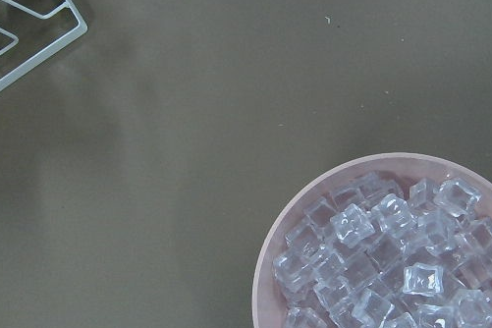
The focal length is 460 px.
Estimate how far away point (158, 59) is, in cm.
42.1
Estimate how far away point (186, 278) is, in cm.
40.5
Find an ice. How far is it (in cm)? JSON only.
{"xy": [352, 226], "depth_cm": 33.8}
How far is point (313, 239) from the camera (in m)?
0.34
